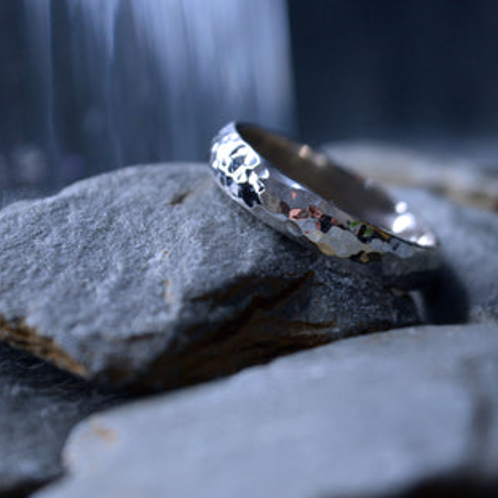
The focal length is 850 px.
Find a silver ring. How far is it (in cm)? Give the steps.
Location: (320, 201)
Opposite edges: (213, 142), (436, 265)
Apparent size = √((436 - 213)² + (265 - 142)²) = 255 px
Real size ≈ 2.2 cm
Distance from the camera = focal length × real size / apparent size = 850 × 2.2 / 255 = 7.3 cm
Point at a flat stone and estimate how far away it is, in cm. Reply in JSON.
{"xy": [149, 284], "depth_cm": 6.4}
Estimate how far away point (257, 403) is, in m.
0.05
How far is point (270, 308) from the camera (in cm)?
6.7
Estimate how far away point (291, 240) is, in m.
0.07
